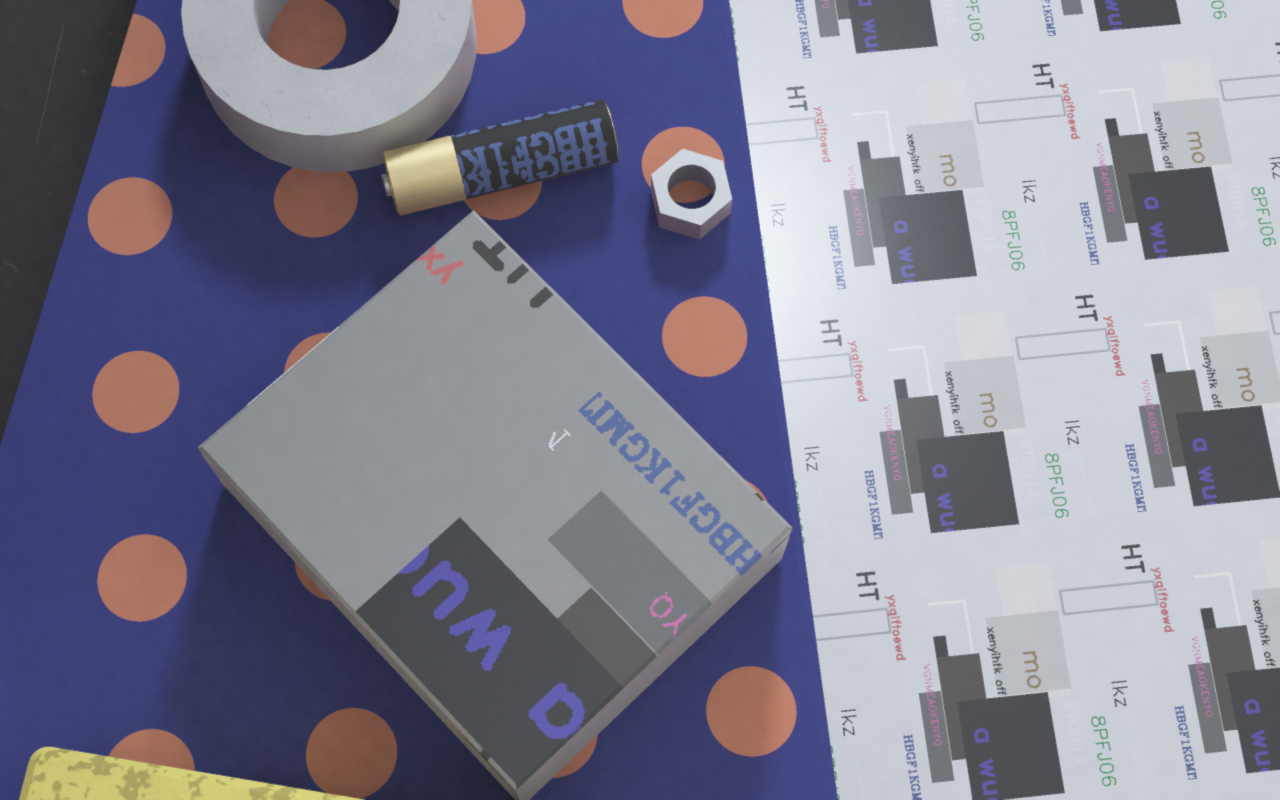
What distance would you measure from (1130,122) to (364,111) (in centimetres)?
93.6

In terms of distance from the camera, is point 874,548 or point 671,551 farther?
point 874,548

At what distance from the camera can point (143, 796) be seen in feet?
1.253

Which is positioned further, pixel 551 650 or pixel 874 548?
pixel 874 548

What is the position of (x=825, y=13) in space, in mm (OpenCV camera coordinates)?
(120, -250, 1305)

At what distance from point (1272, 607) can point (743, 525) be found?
87.3cm

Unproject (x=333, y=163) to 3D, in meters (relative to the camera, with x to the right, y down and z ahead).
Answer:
(-0.068, -0.052, 0.445)

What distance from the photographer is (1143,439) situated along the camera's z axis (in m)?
1.220

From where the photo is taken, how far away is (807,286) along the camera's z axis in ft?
4.091

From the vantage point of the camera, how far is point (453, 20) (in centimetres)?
44.0

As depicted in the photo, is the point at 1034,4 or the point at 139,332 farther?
the point at 1034,4

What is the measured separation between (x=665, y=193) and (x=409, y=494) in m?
0.092

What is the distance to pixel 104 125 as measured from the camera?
1.482 ft

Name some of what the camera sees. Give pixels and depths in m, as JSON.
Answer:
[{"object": "nut", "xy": [692, 171], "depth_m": 0.445}]

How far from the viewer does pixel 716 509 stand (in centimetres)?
39.7

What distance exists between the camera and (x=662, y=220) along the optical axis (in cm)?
44.2

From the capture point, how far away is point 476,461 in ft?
1.311

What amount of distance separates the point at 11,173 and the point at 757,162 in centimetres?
89.5
